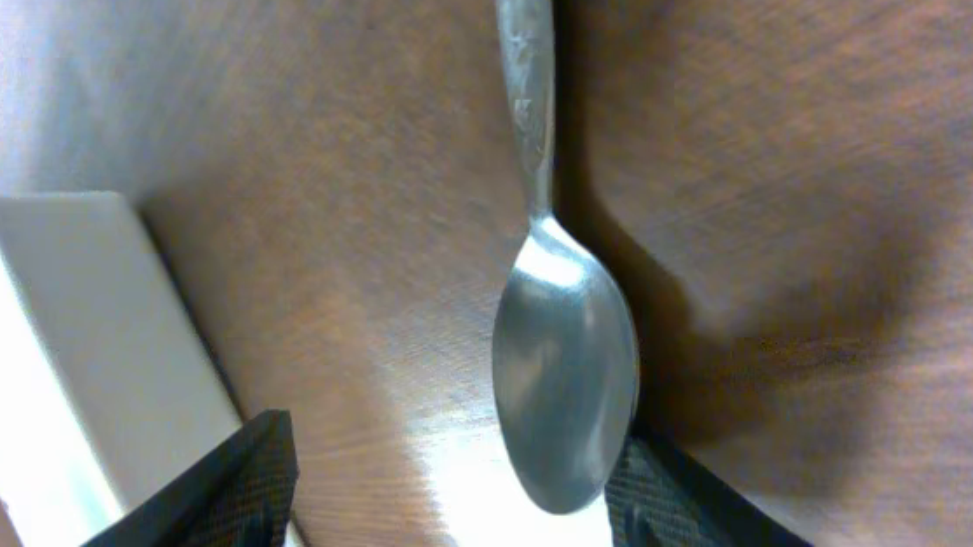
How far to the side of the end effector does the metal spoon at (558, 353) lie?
1.7 cm to the right
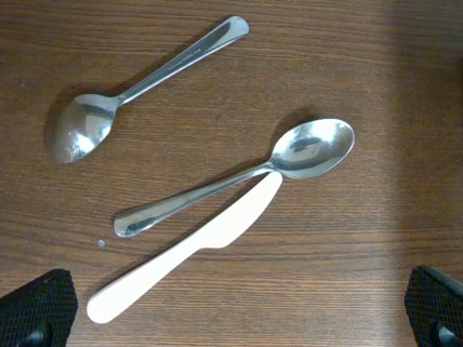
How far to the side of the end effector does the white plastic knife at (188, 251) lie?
4.1 cm to the left
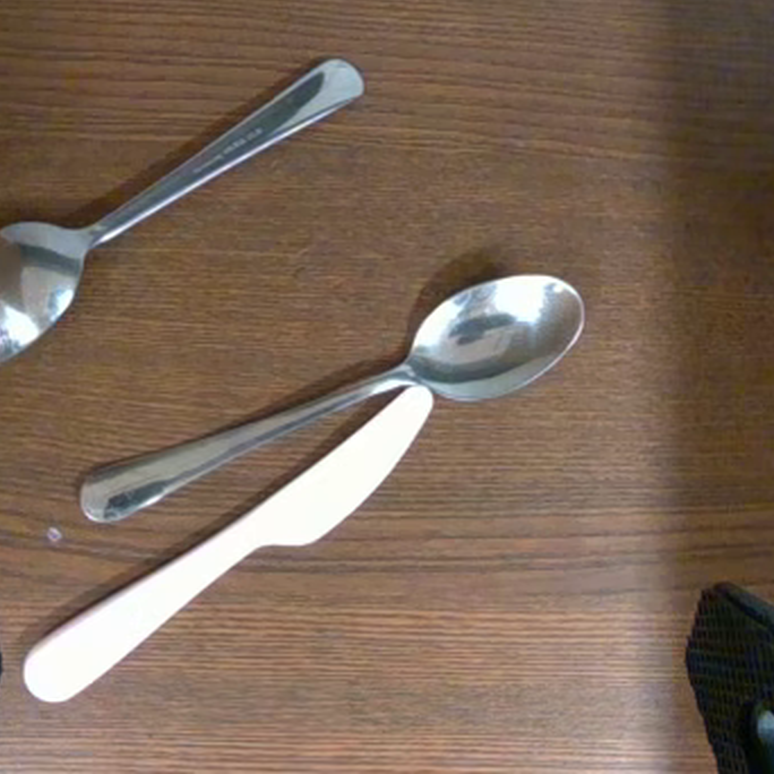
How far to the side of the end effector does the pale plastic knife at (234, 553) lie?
4.1 cm to the left
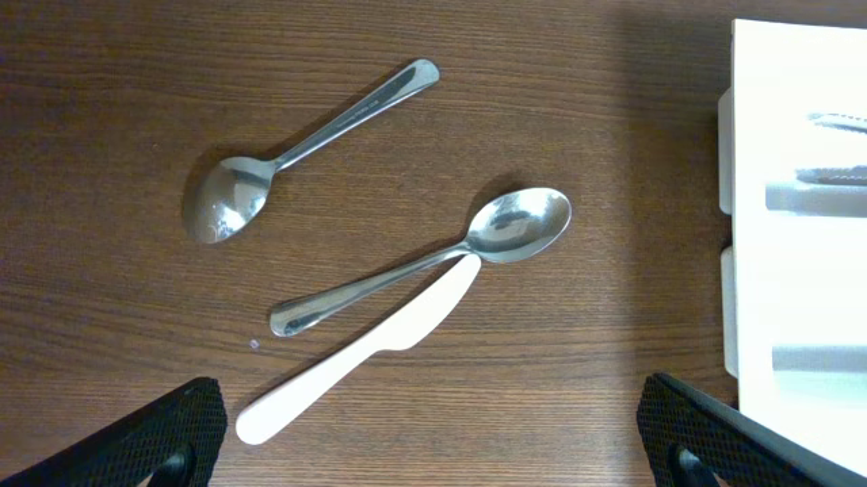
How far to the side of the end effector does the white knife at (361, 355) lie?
4.4 cm to the left
